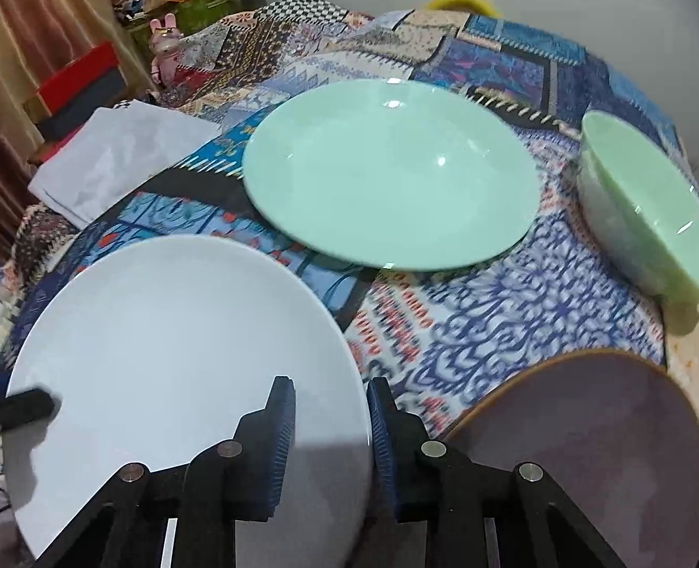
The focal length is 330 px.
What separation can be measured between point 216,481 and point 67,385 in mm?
130

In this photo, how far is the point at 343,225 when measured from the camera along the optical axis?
0.161m

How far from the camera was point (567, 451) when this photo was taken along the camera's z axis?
0.285ft

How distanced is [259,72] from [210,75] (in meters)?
0.129

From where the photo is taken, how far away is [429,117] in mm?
217

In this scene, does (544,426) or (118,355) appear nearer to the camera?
(544,426)

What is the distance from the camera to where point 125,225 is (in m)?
0.188

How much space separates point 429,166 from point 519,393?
14.7 centimetres

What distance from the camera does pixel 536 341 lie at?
0.395ft

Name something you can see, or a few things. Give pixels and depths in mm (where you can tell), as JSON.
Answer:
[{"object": "mint green bowl", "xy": [652, 213]}, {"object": "mint green plate", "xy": [389, 171], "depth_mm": 189}, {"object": "dark purple plate", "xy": [594, 450]}]

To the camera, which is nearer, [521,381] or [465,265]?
[521,381]

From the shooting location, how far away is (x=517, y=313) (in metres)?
0.128

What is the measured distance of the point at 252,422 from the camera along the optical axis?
0.084m

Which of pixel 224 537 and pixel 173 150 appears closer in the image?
pixel 224 537

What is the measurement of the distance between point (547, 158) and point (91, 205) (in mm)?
637

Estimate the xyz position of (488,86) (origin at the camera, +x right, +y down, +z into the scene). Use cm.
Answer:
(20.6, -29.0, 38.1)

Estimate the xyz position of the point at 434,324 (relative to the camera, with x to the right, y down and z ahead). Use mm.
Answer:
(36, 17, 134)

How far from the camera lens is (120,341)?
130 mm
